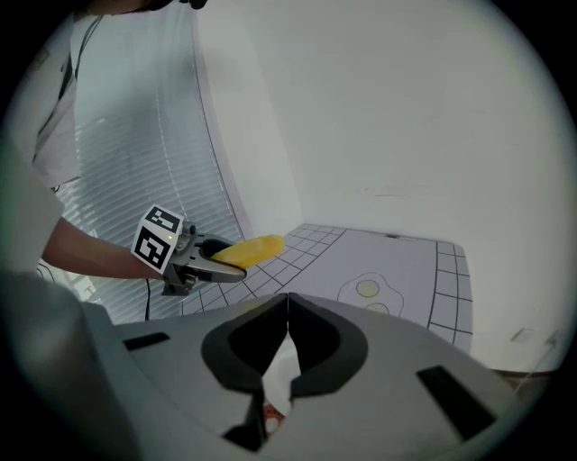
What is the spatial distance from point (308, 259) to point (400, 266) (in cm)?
23.7

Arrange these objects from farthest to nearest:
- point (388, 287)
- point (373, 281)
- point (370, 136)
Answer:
1. point (370, 136)
2. point (373, 281)
3. point (388, 287)

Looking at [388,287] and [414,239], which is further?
[414,239]

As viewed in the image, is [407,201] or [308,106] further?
[308,106]

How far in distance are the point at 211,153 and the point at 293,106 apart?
0.34 m

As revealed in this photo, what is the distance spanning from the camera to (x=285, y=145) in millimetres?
527

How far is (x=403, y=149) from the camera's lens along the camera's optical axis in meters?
0.25

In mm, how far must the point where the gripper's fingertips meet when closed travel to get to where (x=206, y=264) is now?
146

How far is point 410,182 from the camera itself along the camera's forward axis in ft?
0.89

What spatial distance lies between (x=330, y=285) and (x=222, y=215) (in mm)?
398

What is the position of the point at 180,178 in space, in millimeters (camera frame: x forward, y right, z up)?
(340, -334, 156)

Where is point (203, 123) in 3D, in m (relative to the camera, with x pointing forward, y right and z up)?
(0.343, -0.288, 0.354)

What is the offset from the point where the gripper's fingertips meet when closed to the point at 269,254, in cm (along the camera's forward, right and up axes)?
(12.0, -2.7, 1.0)

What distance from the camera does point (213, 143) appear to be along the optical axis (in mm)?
364

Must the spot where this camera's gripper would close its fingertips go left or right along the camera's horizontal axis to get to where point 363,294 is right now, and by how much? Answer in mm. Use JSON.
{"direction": "right", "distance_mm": 152}

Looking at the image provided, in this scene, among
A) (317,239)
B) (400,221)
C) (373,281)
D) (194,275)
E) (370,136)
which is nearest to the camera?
(194,275)

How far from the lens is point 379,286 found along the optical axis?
0.23m

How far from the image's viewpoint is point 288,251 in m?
0.46

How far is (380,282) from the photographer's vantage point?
23.8 cm

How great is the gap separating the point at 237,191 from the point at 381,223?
480 millimetres

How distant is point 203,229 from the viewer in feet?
1.33

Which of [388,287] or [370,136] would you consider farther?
[370,136]

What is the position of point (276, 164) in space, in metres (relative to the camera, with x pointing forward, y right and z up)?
(0.524, -0.052, 0.266)

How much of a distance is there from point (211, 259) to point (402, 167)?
0.47 metres

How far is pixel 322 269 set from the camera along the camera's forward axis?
332mm

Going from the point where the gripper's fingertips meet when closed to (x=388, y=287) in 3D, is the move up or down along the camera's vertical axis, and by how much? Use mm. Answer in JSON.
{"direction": "down", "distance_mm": 62}

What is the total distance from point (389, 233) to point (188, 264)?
0.50m
